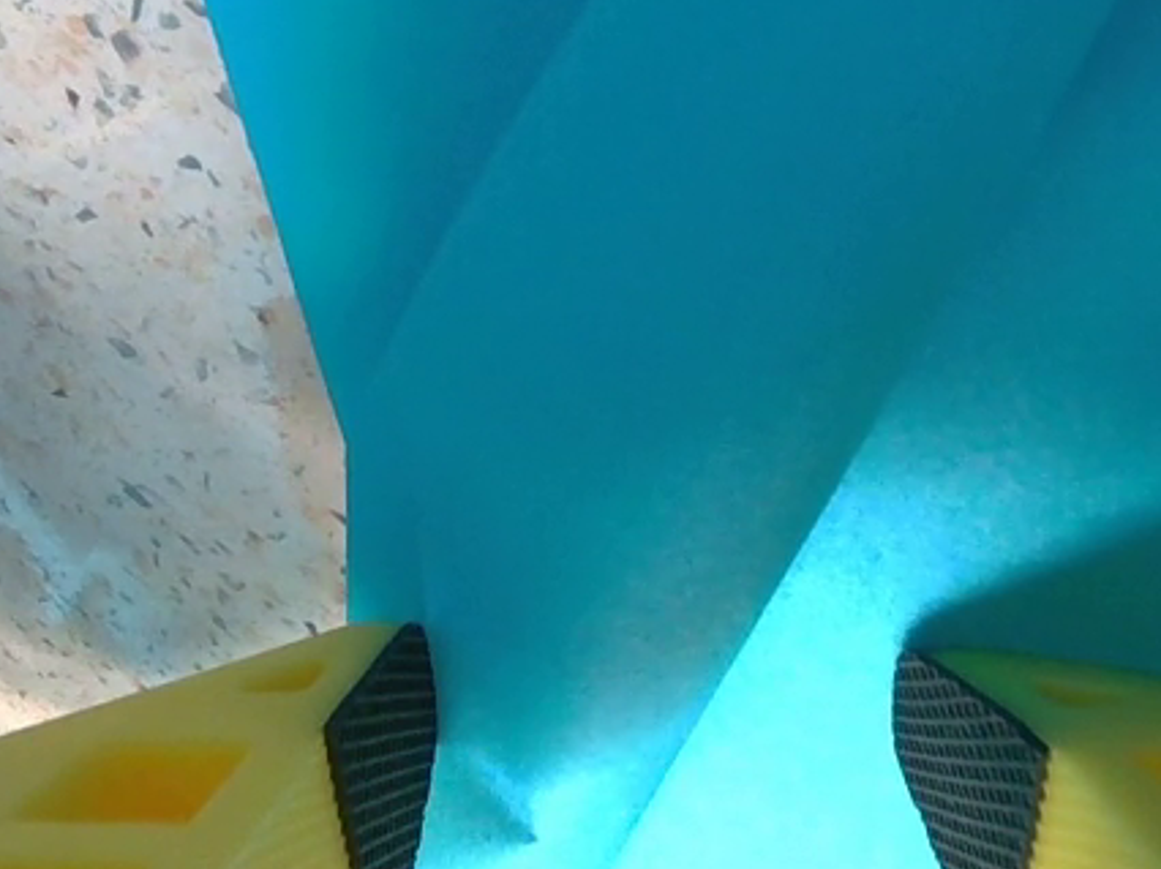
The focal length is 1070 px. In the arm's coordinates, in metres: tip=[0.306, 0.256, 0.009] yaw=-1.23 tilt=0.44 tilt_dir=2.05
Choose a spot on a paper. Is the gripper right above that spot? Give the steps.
Paper: pixel (887, 96)
Spot straight below the gripper: (688, 668)
Error right in the picture ≈ 0.013 m
Error up in the picture ≈ 0.054 m
Picture right, in the arm's axes = (cos(yaw), sin(yaw)) = (cos(-1.23), sin(-1.23)) = (0.334, -0.942)
Picture up, in the arm's axes = (-sin(yaw), cos(yaw)) = (0.942, 0.334)
Move = error right × picture right + error up × picture up = 0.013 × (0.334, -0.942) + 0.054 × (0.942, 0.334) = (0.055, 0.006) m
New position = tip + move = (0.306, 0.256) + (0.055, 0.006) = (0.361, 0.262) m
Length of the move = √(0.055² + 0.006²) = 0.055 m
Lined up (within 0.02 m)? 0.055 ≥ 0.02, so no
